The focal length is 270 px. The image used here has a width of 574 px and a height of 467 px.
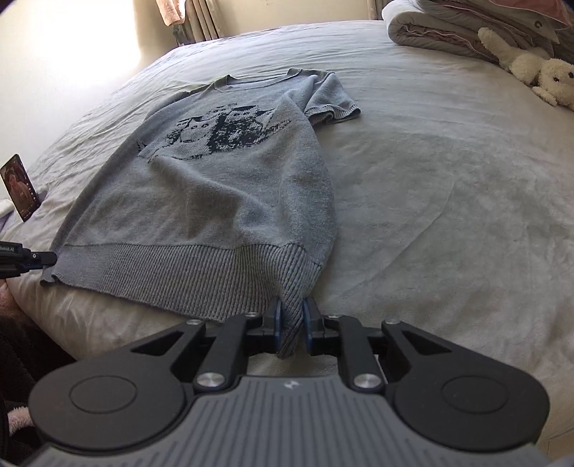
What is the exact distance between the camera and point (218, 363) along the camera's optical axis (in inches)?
2.59

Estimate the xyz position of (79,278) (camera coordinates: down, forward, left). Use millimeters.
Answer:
(46, 242, 249)

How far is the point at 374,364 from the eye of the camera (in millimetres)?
65

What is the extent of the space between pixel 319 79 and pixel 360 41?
0.453 meters

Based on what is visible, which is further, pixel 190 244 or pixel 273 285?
pixel 190 244

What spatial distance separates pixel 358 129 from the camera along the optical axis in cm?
31.4

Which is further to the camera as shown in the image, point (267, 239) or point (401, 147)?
point (401, 147)

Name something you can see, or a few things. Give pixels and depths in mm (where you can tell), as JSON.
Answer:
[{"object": "grey knitted sweater", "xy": [215, 187], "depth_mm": 255}, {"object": "white plush toy", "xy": [538, 77]}, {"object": "wide bed", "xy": [448, 187], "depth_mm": 227}]

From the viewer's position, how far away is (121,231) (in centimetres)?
27.5

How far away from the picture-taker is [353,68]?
1.596 ft

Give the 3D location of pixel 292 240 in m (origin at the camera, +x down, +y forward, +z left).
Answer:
(0.001, 0.172, -0.002)

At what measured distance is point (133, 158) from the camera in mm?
388

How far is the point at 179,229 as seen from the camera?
9.85 inches

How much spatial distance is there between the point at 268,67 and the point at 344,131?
431mm

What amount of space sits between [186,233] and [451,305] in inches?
9.29

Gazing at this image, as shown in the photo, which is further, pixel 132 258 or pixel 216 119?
pixel 216 119

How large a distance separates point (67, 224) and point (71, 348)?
209 mm

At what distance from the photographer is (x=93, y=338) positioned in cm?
19.4
